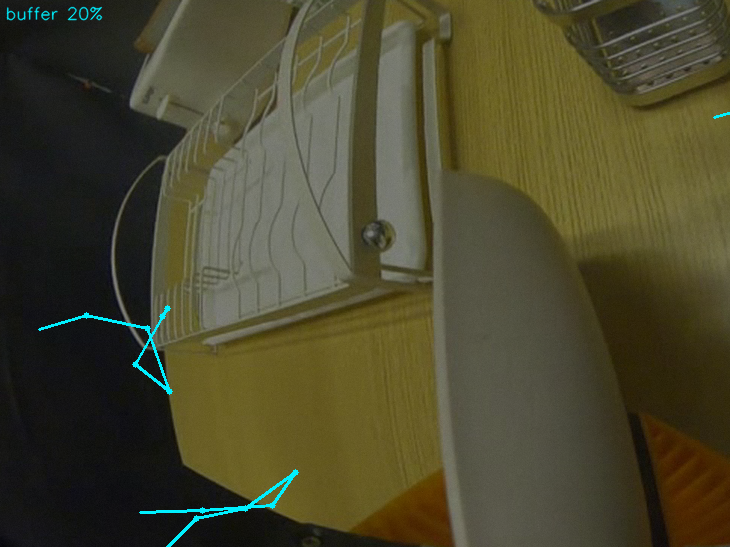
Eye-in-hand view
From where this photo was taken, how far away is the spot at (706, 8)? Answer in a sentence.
The camera is separated from the spot at (706, 8) by 143 mm.
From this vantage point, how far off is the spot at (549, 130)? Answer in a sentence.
In this image, the depth of the spot at (549, 130) is roughly 260 mm.
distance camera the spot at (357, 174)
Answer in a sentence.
The estimated depth of the spot at (357, 174) from the camera is 246 mm.
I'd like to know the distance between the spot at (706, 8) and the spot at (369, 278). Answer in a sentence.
The vector from the spot at (706, 8) to the spot at (369, 278) has a length of 209 mm.
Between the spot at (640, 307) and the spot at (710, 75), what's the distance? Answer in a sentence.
The 3D distance between the spot at (640, 307) and the spot at (710, 75) comes to 135 mm.
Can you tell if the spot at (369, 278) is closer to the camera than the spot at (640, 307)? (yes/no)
No
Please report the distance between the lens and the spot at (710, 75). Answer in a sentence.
The range from the camera to the spot at (710, 75) is 171 mm.
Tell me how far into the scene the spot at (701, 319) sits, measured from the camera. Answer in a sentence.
Along the camera's viewing axis, the spot at (701, 319) is 175 mm out.
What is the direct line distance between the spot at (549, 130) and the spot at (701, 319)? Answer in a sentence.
In the real scene, the spot at (549, 130) and the spot at (701, 319) are separated by 153 mm, point to point.
